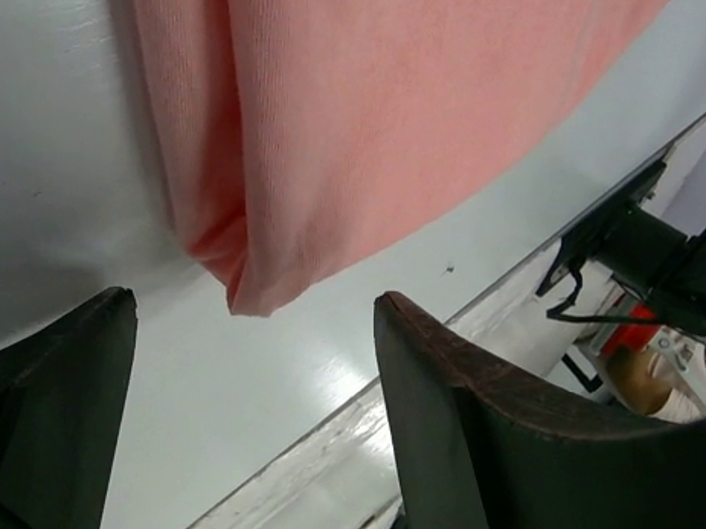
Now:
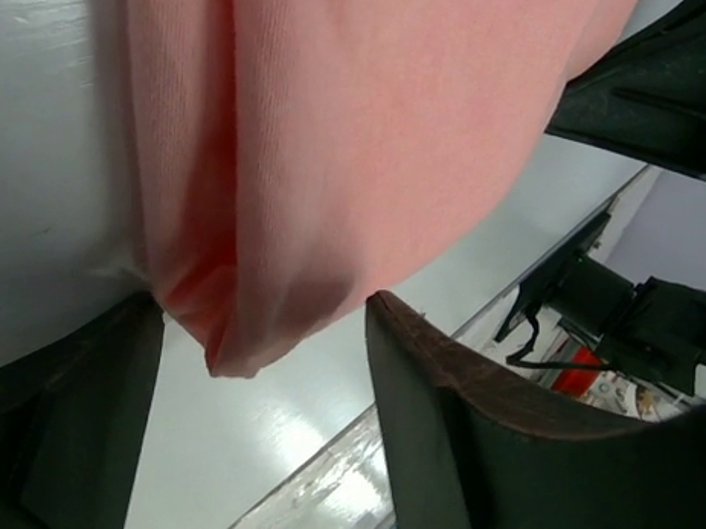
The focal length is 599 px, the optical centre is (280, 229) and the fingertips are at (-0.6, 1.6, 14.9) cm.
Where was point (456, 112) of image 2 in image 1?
[466, 66]
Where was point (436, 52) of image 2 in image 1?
[439, 11]
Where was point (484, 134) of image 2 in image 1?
[498, 86]
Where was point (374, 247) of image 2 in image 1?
[382, 199]
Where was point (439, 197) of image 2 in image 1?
[447, 145]
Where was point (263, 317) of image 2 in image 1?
[273, 265]
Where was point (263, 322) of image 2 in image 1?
[273, 269]
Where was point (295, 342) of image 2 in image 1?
[306, 285]
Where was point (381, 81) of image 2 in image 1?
[382, 45]
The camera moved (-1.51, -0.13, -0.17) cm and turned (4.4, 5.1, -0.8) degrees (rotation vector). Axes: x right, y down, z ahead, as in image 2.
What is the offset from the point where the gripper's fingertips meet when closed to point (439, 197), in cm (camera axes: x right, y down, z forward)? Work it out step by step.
In image 1: (447, 145)
Lens distortion: small
With the camera's turn undone = (447, 145) rotated by (-4.4, -5.1, 0.8) degrees = (391, 195)
Shift in x = 391 − 439 = -48 px
Pixels from centre = 391 − 280 = 111 px
Depth = (focal length × move right − pixels from centre × move ahead) ÷ shift = (599 × (-1.51) − 111 × (-0.17)) ÷ (-48) = (-904.49 − (-18.87)) ÷ (-48) = -885.62 ÷ (-48) = 18.5 cm
Right of the camera = (x − centre x) × depth ÷ focal length = (439 − 280) × 18.5 ÷ 599 = 4.9 cm
Down from the camera = (y − centre y) × depth ÷ focal length = (197 − 229) × 18.5 ÷ 599 = -1.0 cm
Offset = (right, down, depth) − fingertips = (4.9, -1.0, 18.5) − (-0.6, 1.6, 14.9) = (5.5, -2.6, 3.6) cm
Would closing now pinch that exact spot? no
